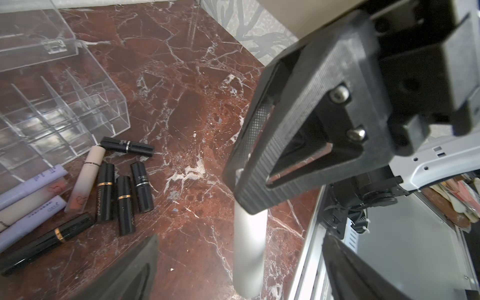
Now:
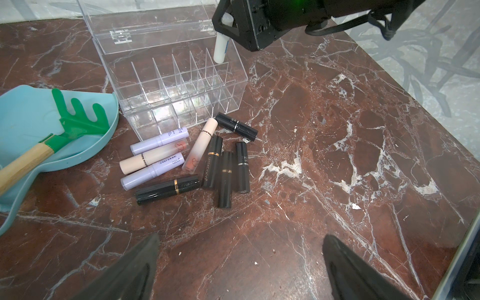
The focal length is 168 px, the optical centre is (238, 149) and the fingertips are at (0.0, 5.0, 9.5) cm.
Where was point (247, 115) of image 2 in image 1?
[141, 132]
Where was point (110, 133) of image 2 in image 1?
out of view
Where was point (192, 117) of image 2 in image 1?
[69, 150]
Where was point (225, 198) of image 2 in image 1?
[127, 224]
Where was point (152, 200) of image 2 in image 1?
[28, 262]
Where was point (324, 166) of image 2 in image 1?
[224, 160]
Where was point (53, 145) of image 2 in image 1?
out of view
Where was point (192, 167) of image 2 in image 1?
[79, 206]
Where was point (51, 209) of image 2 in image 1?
out of view
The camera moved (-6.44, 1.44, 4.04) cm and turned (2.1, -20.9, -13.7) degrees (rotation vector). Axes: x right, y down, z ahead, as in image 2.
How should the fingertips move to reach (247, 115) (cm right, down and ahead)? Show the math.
Same point in image 1: (141, 132)
Lens distortion: small
Corrected for the turn = (141, 132) rotated by (-2.1, 20.9, 13.7) degrees = (216, 127)
Disparity in x = 216 - 247 = -31 px
Pixels from centre = 216 - 238 = -22 px
Depth = (focal length * move right - pixels from centre * move ahead) / disparity = (168 * (-6.44) - (-22) * 4.04) / (-31) = (-1081.92 - (-88.88)) / (-31) = -993.04 / (-31) = 32.0 cm
Right of the camera ≈ 1.6 cm
Down from the camera ≈ -5.9 cm
From the fingertips = (right, down, depth) - fingertips = (1.6, -5.9, 32.0) - (0.0, 5.0, 9.5) = (1.6, -10.9, 22.5) cm
Between the fingers? no
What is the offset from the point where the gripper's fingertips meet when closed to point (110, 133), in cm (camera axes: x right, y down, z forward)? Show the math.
Same point in image 1: out of view, so can't triangulate
Depth by eye ≈ 23.8 cm
Right of the camera ≈ -18.2 cm
Down from the camera ≈ -2.1 cm
From the fingertips = (right, down, depth) - fingertips = (-18.2, -2.1, 23.8) - (0.0, 5.0, 9.5) = (-18.2, -7.1, 14.3) cm
Between the fingers? no
